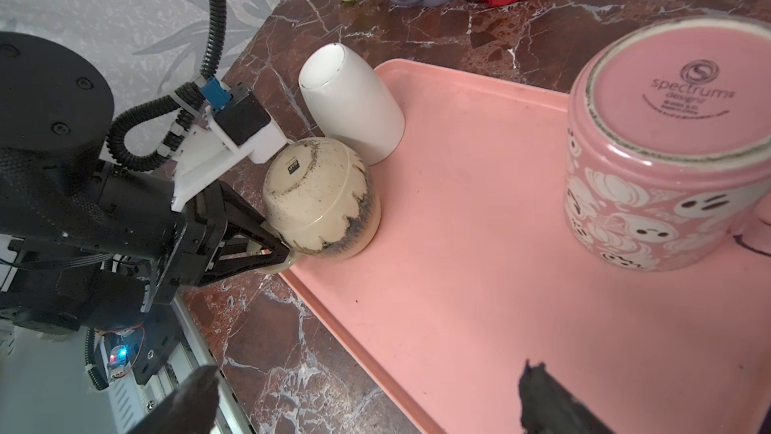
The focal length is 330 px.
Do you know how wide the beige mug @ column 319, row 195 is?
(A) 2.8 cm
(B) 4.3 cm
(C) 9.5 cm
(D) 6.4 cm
C
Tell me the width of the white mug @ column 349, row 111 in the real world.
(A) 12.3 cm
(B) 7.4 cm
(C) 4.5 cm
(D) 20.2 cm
B
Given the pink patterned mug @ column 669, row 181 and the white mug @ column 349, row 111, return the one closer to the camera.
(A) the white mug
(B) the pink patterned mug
B
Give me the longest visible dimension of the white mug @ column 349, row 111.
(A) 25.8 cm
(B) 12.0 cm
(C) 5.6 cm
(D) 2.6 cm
B
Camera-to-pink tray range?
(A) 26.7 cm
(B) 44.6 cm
A
